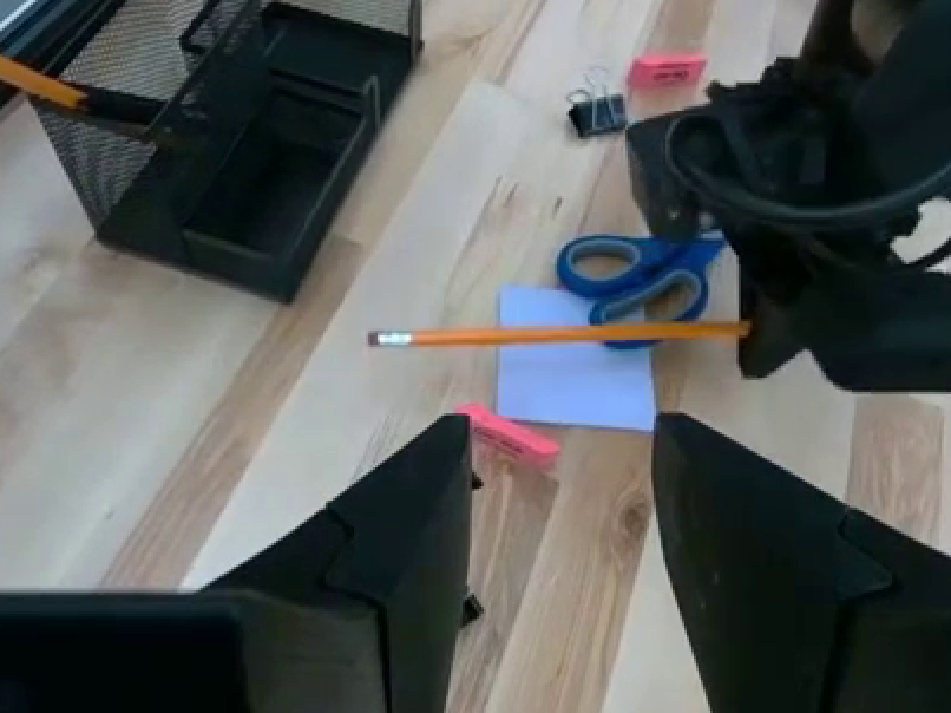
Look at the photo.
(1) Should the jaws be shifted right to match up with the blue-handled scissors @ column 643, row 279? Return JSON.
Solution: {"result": true}
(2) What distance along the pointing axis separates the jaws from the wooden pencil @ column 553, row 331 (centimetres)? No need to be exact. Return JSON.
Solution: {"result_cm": 26}
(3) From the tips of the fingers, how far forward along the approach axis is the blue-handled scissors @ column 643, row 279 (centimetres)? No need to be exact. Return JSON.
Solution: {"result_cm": 29}
